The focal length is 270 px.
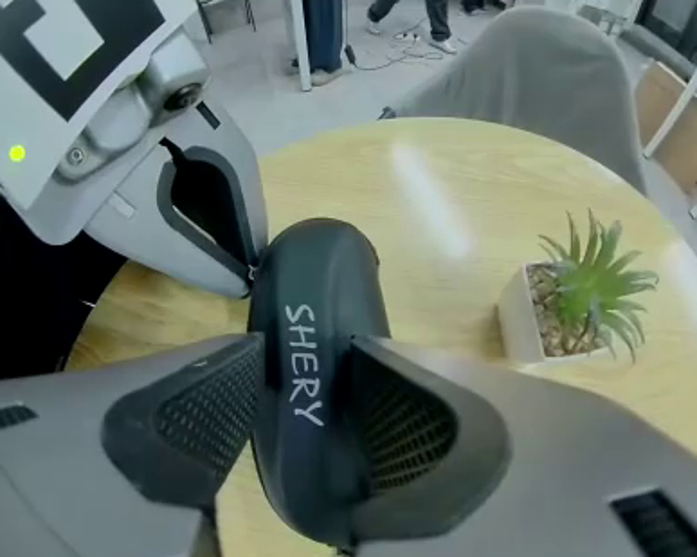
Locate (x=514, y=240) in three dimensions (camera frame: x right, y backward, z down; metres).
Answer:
(0.129, -0.199, -0.023)

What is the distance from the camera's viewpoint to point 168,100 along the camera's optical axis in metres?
0.074

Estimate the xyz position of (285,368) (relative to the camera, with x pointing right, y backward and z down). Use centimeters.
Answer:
(-2.8, -12.7, 4.3)

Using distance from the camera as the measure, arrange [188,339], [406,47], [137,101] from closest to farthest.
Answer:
[137,101] < [188,339] < [406,47]

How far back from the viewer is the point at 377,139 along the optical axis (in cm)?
23.8

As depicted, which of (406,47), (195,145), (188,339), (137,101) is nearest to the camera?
(137,101)

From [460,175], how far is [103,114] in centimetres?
24.9

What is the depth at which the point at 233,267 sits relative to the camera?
0.459 ft

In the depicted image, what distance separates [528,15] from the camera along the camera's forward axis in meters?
0.289

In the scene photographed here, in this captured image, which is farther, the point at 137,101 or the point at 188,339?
the point at 188,339

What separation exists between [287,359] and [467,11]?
3473 millimetres

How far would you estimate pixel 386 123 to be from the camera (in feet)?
0.815

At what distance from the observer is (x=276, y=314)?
0.125 m

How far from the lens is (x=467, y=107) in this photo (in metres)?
0.422

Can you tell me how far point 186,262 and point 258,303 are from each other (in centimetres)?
4.1

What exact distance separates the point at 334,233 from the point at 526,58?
515mm

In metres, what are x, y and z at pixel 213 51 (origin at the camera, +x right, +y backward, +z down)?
(-1.183, -1.647, -1.960)

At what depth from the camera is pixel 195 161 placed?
109mm

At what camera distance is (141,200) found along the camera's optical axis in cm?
9.0

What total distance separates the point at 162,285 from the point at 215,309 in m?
0.051

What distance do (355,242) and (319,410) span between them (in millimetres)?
85

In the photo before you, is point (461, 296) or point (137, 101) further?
point (461, 296)

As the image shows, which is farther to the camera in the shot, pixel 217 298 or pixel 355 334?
pixel 217 298
